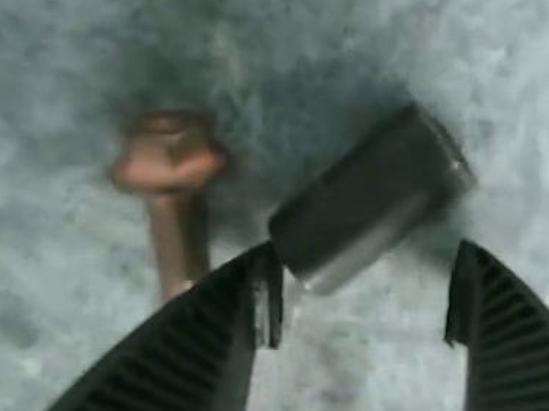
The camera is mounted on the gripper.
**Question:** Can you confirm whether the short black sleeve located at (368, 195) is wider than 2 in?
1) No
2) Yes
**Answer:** 1)

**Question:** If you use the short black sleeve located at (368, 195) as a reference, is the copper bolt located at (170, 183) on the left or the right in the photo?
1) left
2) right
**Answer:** 1)

